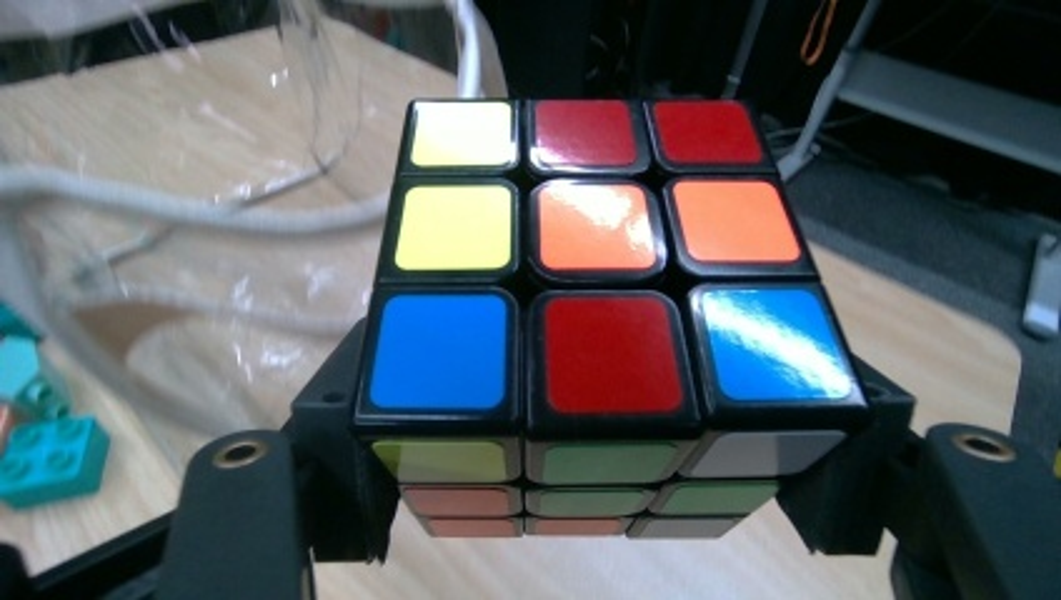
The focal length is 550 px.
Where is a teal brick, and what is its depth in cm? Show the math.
Pixel: (53, 461)
Edge pixels: (55, 421), (55, 498)
Apparent size = 498 - 421 = 77 px
Physical size ≈ 3.4 cm
Distance from the camera = focal length × physical size / apparent size = 550 × 3.4 / 77 = 24.3 cm
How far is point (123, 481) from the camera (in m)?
0.26
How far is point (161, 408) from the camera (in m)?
0.28
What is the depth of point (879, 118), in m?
1.81
